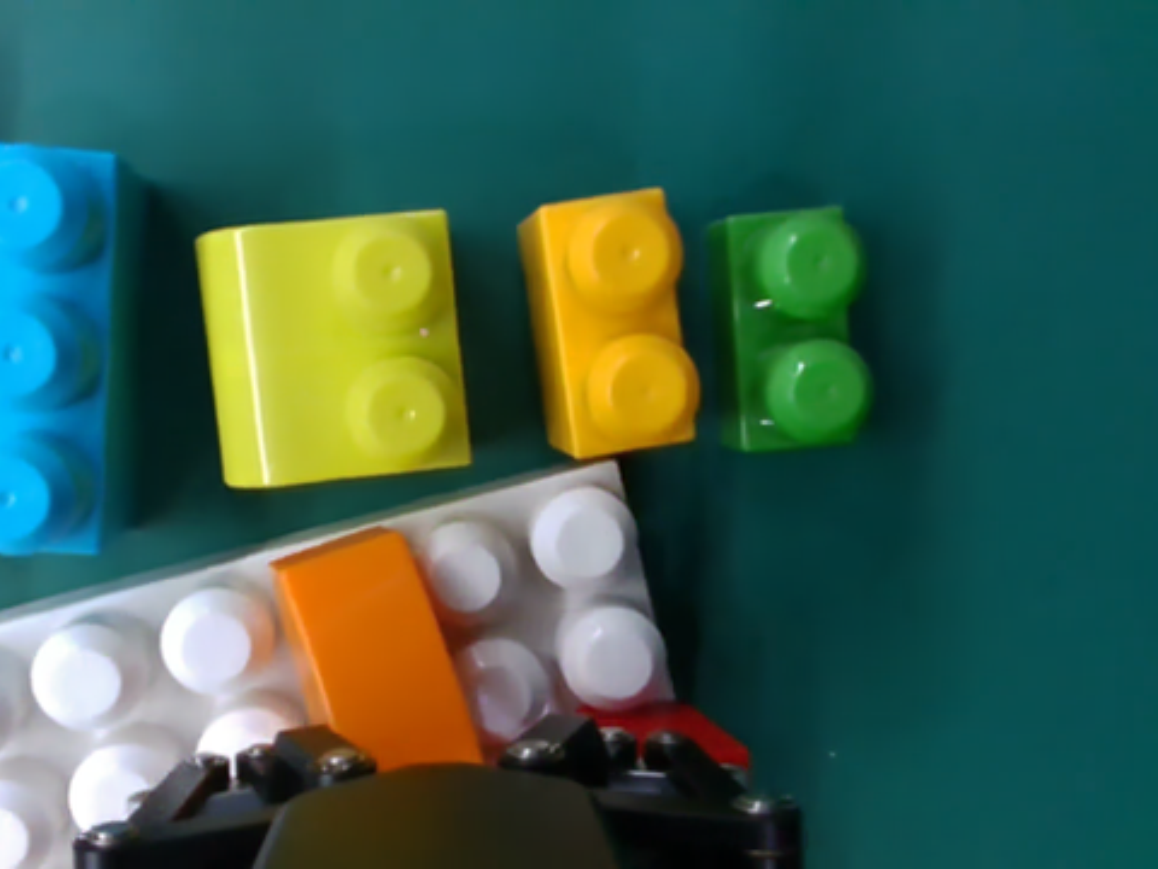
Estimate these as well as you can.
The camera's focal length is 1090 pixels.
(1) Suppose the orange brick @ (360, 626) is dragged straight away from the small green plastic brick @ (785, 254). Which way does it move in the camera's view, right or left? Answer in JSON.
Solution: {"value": "left"}
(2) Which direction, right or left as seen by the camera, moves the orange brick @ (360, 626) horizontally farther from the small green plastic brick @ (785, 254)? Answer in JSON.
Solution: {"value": "left"}
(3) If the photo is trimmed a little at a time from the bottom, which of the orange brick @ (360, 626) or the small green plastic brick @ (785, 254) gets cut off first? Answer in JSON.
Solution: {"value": "the orange brick"}
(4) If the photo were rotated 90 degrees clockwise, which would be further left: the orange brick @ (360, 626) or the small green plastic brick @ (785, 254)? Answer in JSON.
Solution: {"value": "the orange brick"}
